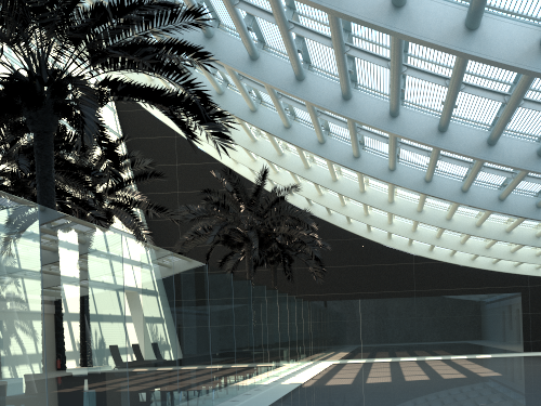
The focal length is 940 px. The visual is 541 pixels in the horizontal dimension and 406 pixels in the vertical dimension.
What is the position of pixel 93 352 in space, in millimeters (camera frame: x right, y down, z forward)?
(-1977, 1675, 10634)

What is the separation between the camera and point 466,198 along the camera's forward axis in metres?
23.7

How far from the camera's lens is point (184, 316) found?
50.7 ft

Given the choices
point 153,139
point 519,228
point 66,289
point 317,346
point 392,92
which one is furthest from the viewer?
point 153,139

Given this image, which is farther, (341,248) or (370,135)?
(341,248)

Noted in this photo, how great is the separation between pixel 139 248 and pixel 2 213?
14.9ft

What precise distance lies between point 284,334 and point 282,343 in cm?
54

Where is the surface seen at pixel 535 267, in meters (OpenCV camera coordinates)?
(11.71, 2.82, 41.05)

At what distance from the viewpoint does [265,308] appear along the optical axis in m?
25.8

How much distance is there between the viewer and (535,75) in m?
11.9

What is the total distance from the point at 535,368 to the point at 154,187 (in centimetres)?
2211

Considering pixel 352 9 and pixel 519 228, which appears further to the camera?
pixel 519 228

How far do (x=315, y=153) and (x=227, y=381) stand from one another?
7.43 meters

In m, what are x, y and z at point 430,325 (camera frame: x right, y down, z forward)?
(6.95, 5.29, 40.51)

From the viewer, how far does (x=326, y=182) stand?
30379 millimetres

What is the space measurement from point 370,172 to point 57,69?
42.6 feet

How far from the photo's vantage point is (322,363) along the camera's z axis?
39214mm

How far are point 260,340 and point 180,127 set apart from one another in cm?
1107

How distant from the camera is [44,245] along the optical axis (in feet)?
30.9

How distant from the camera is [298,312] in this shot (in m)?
35.3

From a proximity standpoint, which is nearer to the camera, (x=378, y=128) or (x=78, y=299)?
(x=78, y=299)

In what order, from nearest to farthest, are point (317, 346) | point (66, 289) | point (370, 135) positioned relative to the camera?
point (66, 289)
point (370, 135)
point (317, 346)

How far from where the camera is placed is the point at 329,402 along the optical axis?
58.3ft
